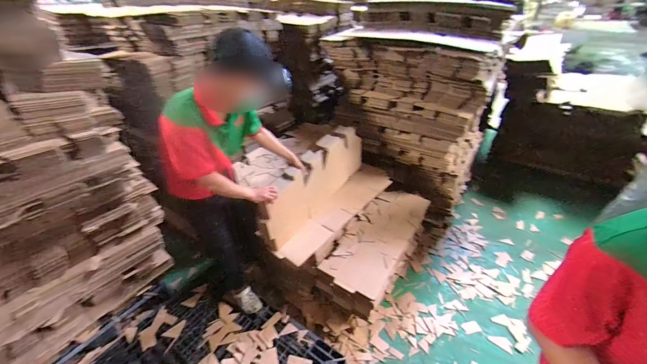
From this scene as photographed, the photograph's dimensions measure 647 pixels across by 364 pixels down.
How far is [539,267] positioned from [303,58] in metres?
2.392

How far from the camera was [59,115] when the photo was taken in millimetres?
1299

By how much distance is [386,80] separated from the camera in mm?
1942

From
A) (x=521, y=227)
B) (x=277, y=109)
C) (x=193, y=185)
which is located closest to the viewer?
(x=193, y=185)

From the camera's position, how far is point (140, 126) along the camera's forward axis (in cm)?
201.3

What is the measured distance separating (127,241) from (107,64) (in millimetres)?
1162

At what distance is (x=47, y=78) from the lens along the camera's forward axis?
49.42 inches

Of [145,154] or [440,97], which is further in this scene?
[145,154]

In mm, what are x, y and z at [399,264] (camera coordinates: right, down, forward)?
(473, 512, 1748)

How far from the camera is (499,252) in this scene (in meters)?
2.141

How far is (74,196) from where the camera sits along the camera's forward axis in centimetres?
138.9

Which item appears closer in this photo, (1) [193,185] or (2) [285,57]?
(1) [193,185]

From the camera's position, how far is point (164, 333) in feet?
5.025

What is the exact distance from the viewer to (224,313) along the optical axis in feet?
5.342

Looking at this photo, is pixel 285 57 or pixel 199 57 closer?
pixel 199 57

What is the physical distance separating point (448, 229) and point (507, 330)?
32.13 inches

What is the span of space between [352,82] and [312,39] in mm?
481

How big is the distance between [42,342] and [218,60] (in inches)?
68.71

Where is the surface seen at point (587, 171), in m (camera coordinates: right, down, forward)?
(1.883, -0.075, 2.005)

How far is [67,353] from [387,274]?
1743 mm

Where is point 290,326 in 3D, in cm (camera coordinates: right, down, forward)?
(-18.5, 80.0, 155.6)

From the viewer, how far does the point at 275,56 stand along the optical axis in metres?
2.138

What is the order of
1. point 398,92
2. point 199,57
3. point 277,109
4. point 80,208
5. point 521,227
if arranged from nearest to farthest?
point 80,208
point 199,57
point 398,92
point 277,109
point 521,227
